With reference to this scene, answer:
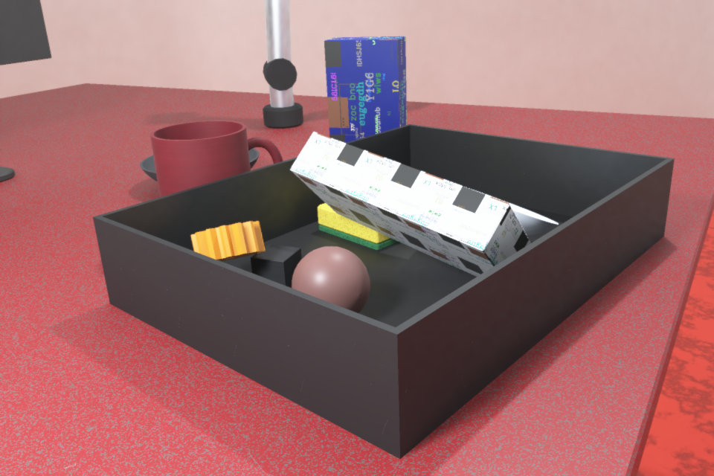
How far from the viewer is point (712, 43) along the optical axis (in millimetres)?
4122

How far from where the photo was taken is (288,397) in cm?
40.6

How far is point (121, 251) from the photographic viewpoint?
0.499 metres

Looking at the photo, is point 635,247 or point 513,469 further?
point 635,247

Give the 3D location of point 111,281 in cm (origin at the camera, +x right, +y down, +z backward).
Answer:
(-19.4, 3.4, -52.6)

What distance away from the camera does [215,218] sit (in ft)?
1.959

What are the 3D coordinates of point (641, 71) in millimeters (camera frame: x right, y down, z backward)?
(1683, -983, -3939)

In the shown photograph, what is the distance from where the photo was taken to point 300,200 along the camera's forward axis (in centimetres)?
67.2

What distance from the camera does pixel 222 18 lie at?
282.0 centimetres

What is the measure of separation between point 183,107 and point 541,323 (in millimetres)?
1130

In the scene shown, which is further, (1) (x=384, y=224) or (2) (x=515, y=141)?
(2) (x=515, y=141)

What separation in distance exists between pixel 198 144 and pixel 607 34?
3669 millimetres

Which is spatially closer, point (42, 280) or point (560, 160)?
point (42, 280)

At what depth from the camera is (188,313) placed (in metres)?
0.458

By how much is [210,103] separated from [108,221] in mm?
998

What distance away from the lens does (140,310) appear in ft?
1.666

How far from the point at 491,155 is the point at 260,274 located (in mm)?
312
